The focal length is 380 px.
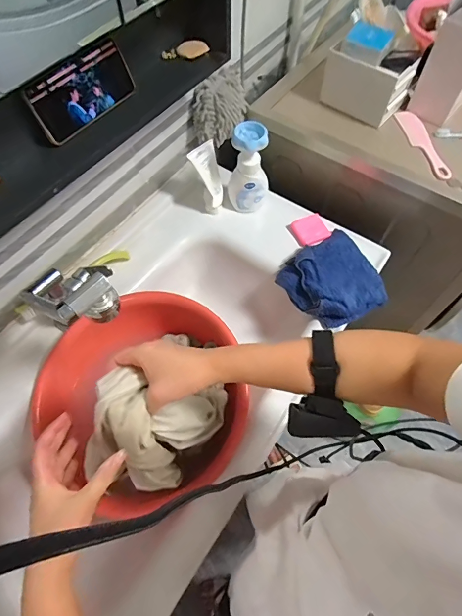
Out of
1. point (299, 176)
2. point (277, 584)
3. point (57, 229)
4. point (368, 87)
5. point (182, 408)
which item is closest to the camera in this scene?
point (277, 584)

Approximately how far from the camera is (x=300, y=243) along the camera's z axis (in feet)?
2.730

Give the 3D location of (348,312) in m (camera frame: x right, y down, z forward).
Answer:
(0.221, 0.009, 0.707)

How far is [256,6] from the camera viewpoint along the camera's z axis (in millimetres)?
803

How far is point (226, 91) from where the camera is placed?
2.623ft

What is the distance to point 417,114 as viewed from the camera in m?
0.867

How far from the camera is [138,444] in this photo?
405 millimetres

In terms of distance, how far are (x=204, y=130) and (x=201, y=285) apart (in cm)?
33.8

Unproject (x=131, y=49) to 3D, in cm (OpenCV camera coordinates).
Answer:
(-17.1, -44.5, 65.1)

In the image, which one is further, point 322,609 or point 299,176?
point 299,176

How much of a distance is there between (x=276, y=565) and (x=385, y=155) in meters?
0.770

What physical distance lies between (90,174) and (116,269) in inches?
8.42

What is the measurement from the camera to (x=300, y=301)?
0.750m

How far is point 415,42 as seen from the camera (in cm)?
86.6

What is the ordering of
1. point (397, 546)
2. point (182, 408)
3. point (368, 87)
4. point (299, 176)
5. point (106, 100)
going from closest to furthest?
point (397, 546) < point (182, 408) < point (106, 100) < point (368, 87) < point (299, 176)

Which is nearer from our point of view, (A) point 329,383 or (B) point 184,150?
(A) point 329,383

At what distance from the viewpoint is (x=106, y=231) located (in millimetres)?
784

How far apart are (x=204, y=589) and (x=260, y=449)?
35.69 inches

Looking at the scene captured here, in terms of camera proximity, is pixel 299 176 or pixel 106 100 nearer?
pixel 106 100

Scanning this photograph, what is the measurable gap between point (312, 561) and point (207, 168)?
2.273 feet

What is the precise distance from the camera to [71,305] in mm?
436

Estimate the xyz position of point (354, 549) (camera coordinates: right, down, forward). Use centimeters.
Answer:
(10.0, 19.6, 30.7)

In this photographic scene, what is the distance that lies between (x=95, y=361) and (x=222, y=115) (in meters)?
0.580
